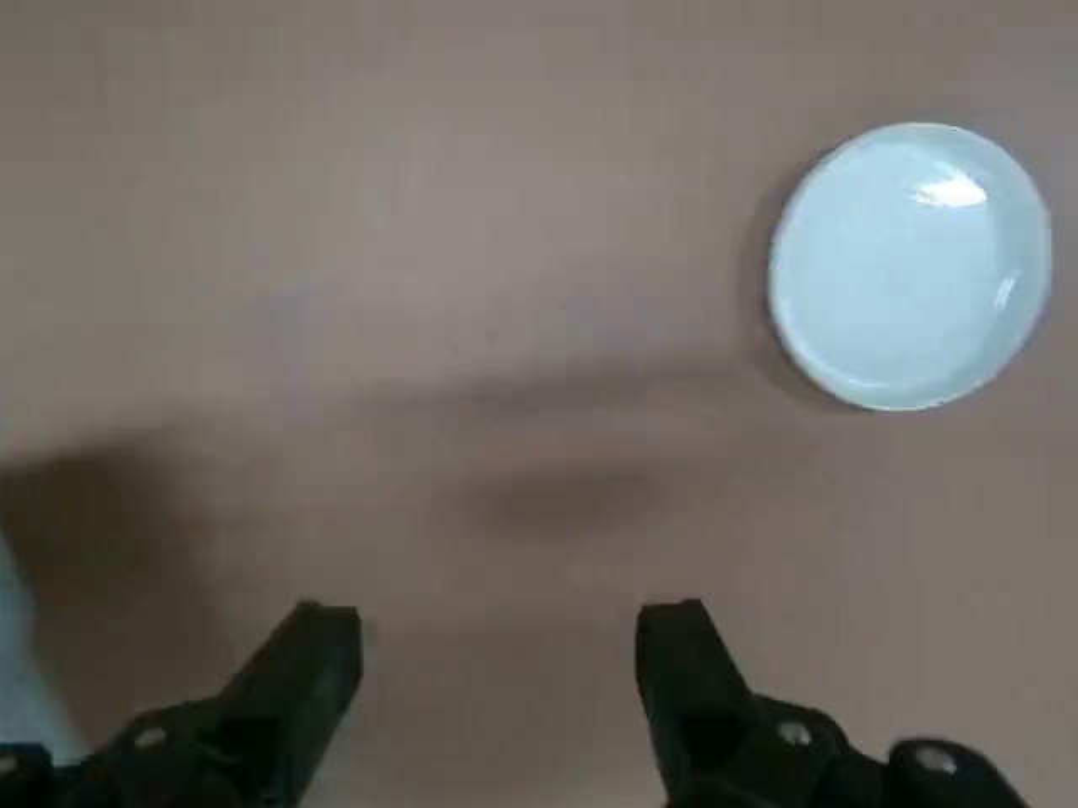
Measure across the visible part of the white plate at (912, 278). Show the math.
Physical size ≈ 18.7 cm
Opposite edges: (909, 123), (909, 408)
Size in the image = 408 - 123 = 285 px
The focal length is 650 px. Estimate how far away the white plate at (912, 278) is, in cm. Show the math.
Distance from the camera = focal length * physical size / size in the image = 650 * 18.7 / 285 = 42.6 cm
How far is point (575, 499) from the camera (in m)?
0.460
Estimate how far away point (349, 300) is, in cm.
43.1
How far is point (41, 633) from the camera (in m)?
0.458
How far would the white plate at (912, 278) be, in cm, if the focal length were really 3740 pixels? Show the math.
Distance from the camera = focal length * physical size / size in the image = 3740 * 18.7 / 285 = 245.4 cm
